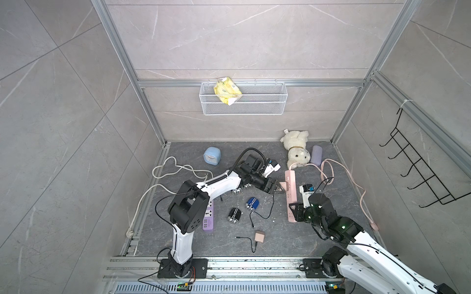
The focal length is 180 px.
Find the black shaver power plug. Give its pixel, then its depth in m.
(234, 215), 0.873 m
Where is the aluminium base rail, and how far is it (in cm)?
(119, 276), 74.1 cm
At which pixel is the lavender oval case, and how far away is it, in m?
(316, 153), 1.125 m
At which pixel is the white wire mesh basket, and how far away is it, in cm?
(256, 99), 90.8 cm
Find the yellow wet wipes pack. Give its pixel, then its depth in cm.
(225, 88), 87.9 cm
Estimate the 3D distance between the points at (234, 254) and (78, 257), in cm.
57.5
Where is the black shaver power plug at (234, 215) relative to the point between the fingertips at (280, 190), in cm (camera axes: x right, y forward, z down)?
-21.1, 5.4, 13.0
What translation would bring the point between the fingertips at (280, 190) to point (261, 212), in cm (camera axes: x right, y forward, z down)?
-7.3, 9.2, 12.8
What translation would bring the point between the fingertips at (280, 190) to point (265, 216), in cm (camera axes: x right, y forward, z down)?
-5.8, 8.1, 14.6
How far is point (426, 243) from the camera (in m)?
0.661
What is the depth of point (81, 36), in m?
0.629
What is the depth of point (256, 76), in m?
0.927
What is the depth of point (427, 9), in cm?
70.1
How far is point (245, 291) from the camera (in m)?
0.706
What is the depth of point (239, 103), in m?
0.896
